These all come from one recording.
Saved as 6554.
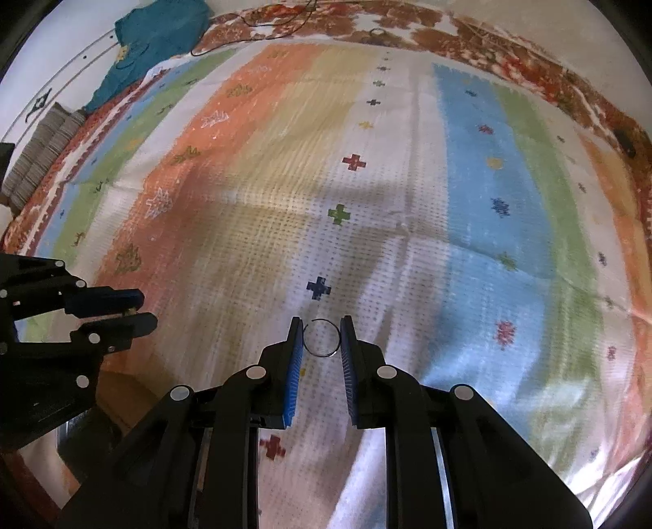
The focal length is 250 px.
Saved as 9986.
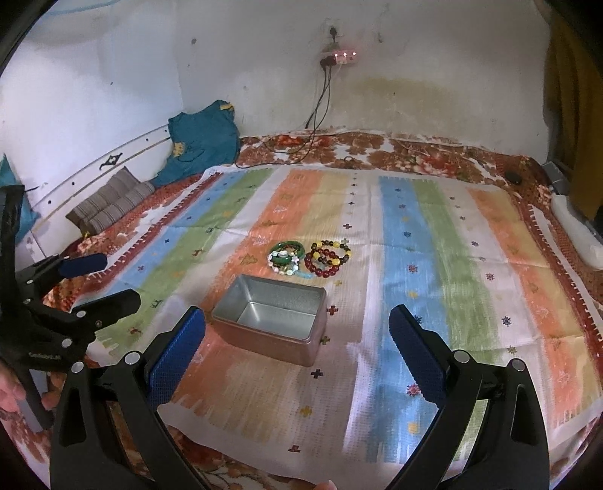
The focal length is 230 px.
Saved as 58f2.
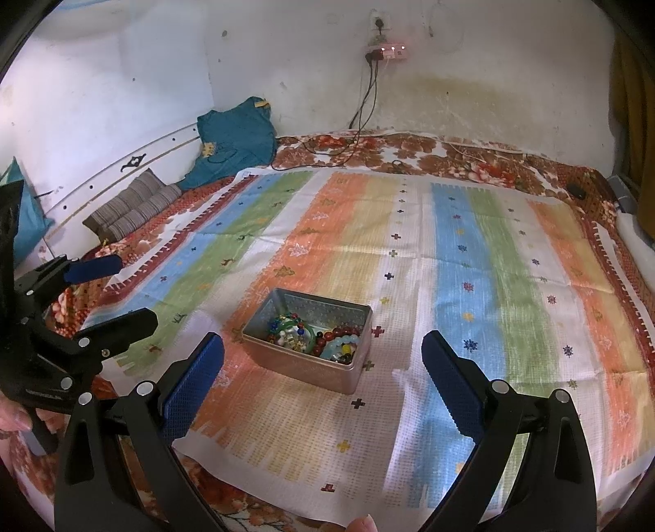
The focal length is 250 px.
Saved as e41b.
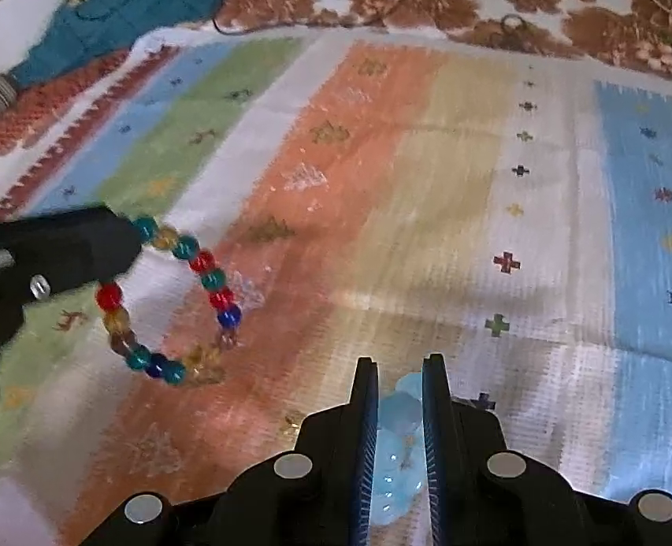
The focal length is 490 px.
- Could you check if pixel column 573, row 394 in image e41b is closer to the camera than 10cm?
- No.
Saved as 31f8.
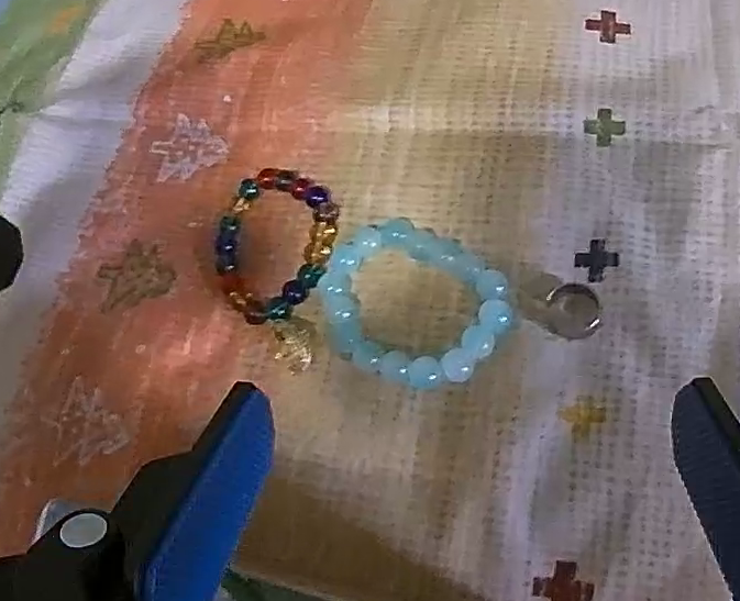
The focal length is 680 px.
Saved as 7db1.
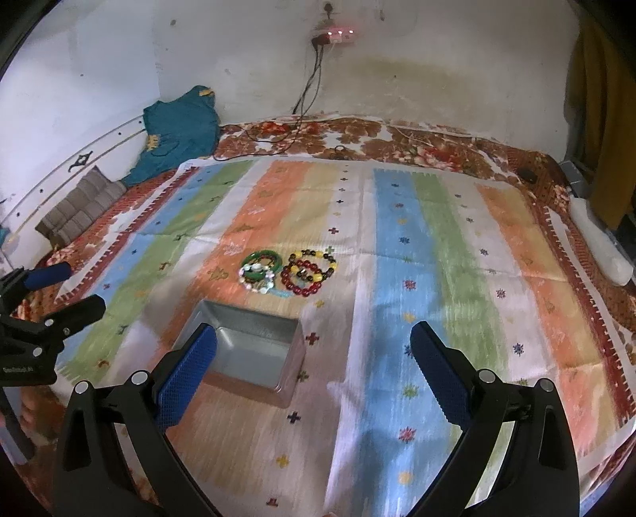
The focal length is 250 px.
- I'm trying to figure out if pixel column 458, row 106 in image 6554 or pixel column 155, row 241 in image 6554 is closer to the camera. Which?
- Pixel column 155, row 241 in image 6554.
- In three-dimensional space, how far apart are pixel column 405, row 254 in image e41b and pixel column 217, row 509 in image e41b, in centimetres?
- Approximately 30.8cm.
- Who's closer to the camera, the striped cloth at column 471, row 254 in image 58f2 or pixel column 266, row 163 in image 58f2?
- The striped cloth at column 471, row 254 in image 58f2.
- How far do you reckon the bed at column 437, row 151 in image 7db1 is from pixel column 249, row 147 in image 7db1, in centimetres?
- Approximately 71.3cm.
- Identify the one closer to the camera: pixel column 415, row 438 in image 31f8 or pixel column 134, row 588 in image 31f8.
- Pixel column 134, row 588 in image 31f8.
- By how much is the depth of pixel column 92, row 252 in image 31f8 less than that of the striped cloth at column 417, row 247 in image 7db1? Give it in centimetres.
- 15.1cm.
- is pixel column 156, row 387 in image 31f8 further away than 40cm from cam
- No.
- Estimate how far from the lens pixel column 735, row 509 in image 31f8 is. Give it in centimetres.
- Approximately 8.5cm.
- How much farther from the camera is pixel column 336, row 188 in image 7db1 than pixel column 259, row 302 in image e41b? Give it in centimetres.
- 25.2cm.
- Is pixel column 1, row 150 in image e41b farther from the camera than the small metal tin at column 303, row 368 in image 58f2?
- Yes.
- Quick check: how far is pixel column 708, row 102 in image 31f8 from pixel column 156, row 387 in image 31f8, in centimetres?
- Approximately 25.1cm.
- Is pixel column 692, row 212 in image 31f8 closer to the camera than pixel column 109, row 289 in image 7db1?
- Yes.
